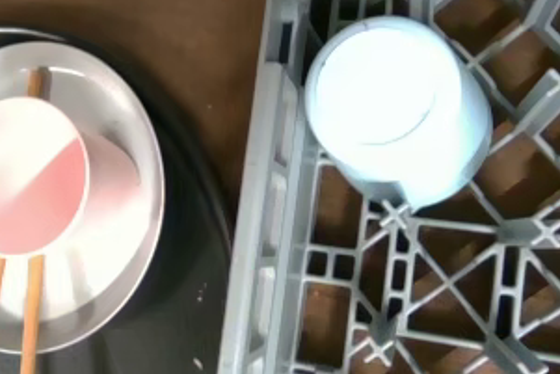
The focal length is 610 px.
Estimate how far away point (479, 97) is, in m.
0.244
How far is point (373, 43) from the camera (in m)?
0.222
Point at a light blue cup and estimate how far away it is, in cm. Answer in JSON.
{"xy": [397, 110], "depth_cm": 21.7}
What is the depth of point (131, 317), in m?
0.355
